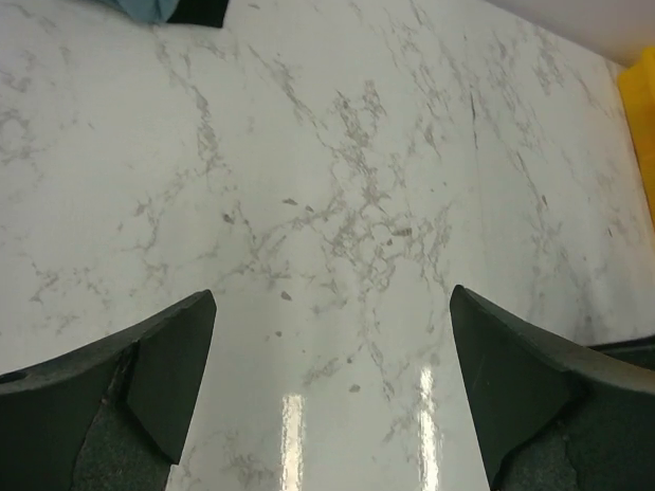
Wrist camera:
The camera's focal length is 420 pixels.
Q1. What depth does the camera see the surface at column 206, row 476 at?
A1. 0.312 m

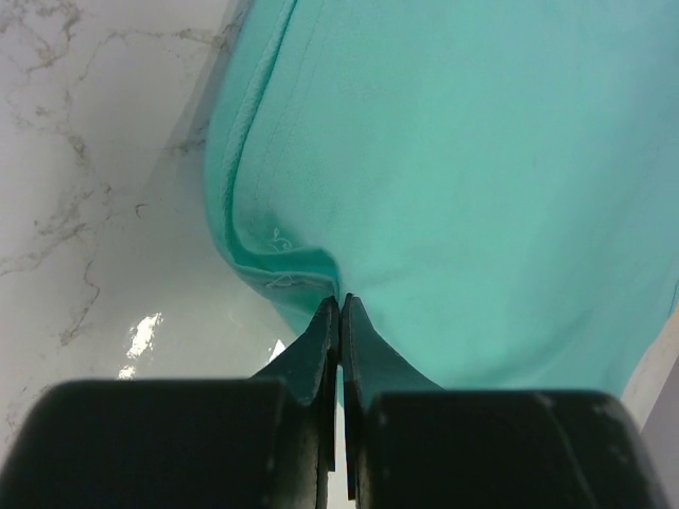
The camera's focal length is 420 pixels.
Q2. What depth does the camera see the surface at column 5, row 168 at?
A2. 0.111 m

